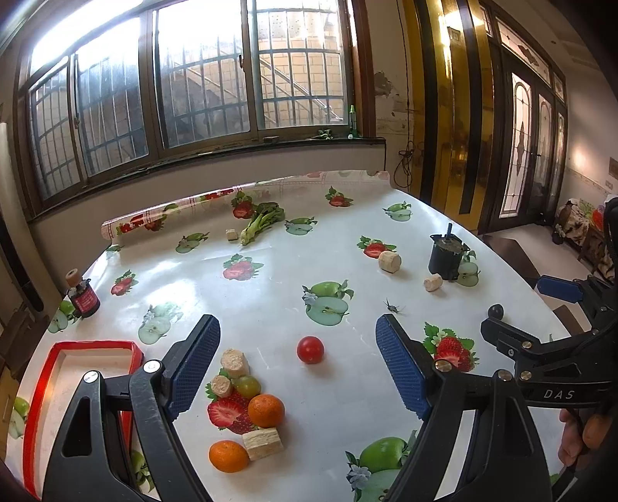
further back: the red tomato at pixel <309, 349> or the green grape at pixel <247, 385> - the red tomato
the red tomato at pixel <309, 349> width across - 3.1 centimeters
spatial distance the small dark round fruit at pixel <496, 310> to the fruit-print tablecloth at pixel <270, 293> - 35.5 centimeters
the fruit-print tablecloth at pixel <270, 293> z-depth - 36.7 centimeters
